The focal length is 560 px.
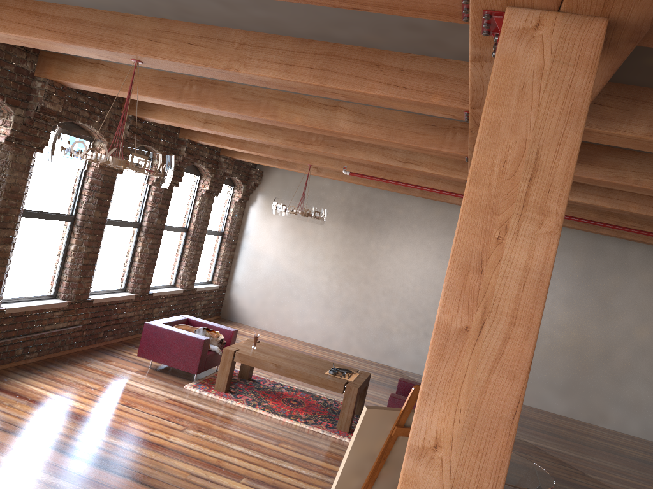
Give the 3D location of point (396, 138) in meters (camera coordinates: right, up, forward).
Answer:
(0.59, 0.67, 4.74)

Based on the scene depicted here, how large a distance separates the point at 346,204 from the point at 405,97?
309 inches

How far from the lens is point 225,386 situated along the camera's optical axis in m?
6.97

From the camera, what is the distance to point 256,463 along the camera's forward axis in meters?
5.26

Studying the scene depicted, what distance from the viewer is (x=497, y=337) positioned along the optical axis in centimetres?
165

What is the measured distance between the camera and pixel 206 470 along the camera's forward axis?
491cm

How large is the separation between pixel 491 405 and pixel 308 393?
21.0ft

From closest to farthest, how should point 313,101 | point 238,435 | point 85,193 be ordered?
point 313,101
point 238,435
point 85,193

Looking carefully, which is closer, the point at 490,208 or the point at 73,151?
the point at 490,208

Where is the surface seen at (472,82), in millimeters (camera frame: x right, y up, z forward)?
(657, 611, 2535)

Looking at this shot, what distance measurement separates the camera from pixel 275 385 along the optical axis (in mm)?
7762

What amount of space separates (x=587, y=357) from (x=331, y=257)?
16.2 feet

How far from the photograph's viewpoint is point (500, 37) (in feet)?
5.63

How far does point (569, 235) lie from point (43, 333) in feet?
27.7

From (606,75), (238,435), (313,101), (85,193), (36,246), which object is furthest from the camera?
(85,193)

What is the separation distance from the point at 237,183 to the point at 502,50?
31.9ft

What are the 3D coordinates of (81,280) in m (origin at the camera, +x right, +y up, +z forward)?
(-3.09, -0.78, 7.13)

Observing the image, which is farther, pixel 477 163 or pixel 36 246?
pixel 36 246

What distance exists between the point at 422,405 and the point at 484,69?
54.6 inches

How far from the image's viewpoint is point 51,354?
6.90m

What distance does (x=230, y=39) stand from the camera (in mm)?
3553

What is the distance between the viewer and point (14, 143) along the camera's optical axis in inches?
223

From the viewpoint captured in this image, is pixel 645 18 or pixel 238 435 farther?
pixel 238 435
